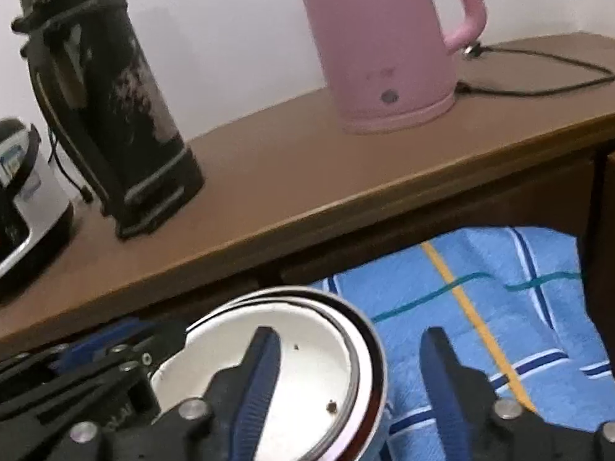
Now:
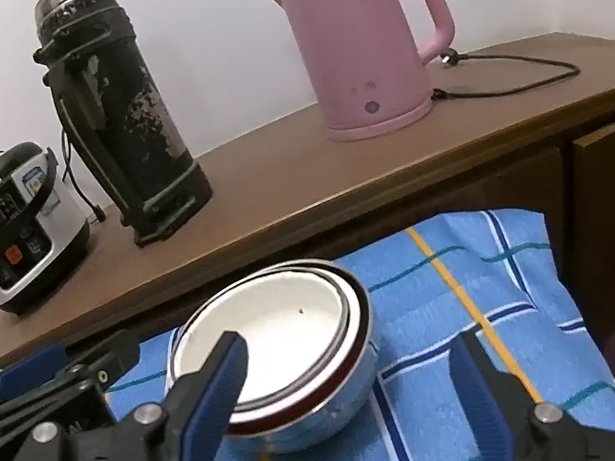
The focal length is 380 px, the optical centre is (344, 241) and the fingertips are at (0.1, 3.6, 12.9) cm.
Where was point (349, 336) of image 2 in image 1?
[362, 398]
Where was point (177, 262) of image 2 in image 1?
[162, 264]
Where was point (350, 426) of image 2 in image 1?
out of view
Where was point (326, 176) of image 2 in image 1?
[334, 171]
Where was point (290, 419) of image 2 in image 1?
out of view
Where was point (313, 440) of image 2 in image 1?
out of view
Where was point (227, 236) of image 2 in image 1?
[219, 238]
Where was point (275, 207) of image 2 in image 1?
[274, 204]
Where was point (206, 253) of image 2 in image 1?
[196, 256]
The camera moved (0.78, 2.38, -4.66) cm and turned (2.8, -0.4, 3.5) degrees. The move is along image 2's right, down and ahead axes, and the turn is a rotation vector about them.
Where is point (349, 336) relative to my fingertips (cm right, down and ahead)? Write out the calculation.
Match in image 1: (362, 398)
Lens distortion: too large to triangulate
Depth ~ 17.6 cm
Right of the camera = (x - centre x) * depth / focal length = (349 - 344) * 17.6 / 380 = 0.2 cm
Down from the camera = (y - centre y) * depth / focal length = (336 - 241) * 17.6 / 380 = 4.4 cm
Offset = (right, down, depth) - fingertips = (0.2, 4.4, 17.6) - (0.1, 3.6, 12.9) = (0.1, 0.8, 4.7) cm
Between the fingers? no
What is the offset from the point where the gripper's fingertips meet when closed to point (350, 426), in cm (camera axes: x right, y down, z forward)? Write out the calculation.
Match in image 1: out of view, so can't triangulate
Depth ~ 20.4 cm
Right of the camera ~ 0.3 cm
Down from the camera ~ 10.8 cm
Offset = (right, down, depth) - fingertips = (0.3, 10.8, 20.4) - (0.1, 3.6, 12.9) = (0.2, 7.2, 7.5) cm
Between the fingers? no
